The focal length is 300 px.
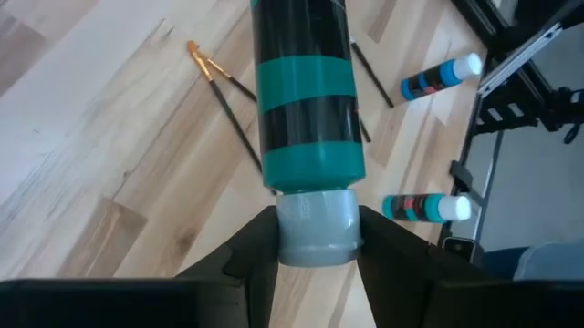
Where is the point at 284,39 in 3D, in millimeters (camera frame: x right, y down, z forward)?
(-3, -38, 88)

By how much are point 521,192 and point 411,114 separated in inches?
94.27

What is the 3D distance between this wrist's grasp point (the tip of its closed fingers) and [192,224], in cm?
18.8

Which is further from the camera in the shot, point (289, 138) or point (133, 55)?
point (133, 55)

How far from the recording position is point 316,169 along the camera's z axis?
0.082 meters

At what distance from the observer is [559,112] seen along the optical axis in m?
0.641

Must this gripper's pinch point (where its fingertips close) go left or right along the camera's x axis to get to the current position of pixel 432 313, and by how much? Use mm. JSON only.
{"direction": "right", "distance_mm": 17}

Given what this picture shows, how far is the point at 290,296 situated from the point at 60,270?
200 millimetres

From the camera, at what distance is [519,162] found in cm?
226.9

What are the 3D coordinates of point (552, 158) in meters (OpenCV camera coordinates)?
(2.271, -0.069, 2.566)

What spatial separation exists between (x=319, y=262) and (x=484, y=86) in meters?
0.595

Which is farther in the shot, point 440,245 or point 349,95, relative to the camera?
point 440,245

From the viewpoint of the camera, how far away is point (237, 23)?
309mm

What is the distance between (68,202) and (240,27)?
226 millimetres

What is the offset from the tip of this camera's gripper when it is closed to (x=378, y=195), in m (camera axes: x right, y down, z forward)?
(0.100, 0.018, 0.274)

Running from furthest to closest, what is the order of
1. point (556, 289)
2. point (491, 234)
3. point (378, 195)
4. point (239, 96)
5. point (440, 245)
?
point (491, 234) > point (440, 245) > point (378, 195) > point (239, 96) > point (556, 289)

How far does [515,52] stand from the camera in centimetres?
52.3

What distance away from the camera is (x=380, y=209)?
1.262 ft

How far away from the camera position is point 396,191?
1.317 ft

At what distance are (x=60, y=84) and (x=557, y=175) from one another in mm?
3451

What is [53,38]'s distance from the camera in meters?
0.228

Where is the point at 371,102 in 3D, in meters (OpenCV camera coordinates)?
(0.105, -0.087, 0.397)

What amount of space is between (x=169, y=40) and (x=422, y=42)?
15.19 inches

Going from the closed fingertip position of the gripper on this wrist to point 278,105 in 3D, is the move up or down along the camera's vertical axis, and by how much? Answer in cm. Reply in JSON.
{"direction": "up", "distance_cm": 3.7}

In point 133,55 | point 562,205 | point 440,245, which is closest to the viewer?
point 133,55

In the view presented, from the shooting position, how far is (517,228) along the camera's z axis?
215.3 centimetres

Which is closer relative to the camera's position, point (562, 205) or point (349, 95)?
point (349, 95)
